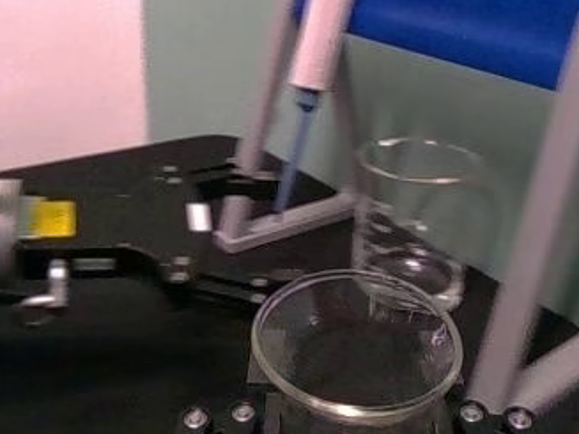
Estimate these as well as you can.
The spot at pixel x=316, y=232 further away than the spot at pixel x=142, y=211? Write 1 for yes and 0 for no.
1
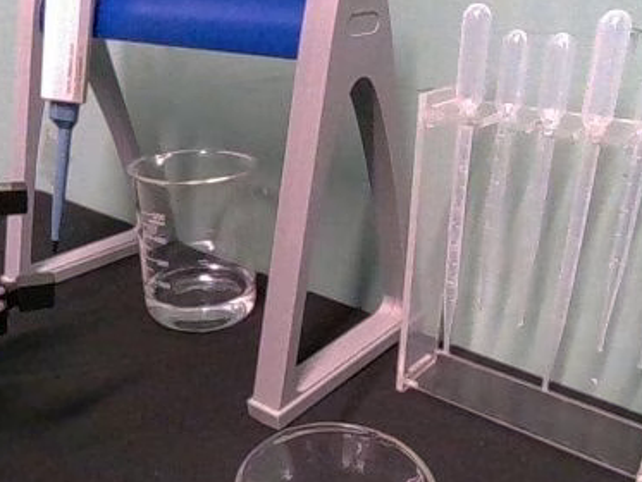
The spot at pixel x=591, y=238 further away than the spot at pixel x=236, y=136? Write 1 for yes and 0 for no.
0
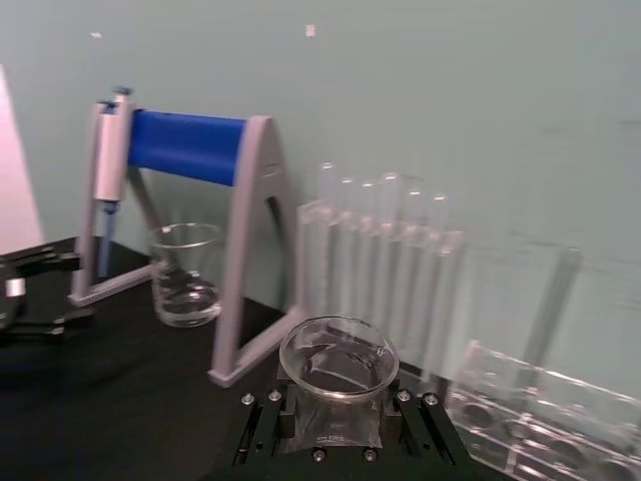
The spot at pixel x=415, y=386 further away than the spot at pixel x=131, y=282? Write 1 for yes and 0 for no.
0
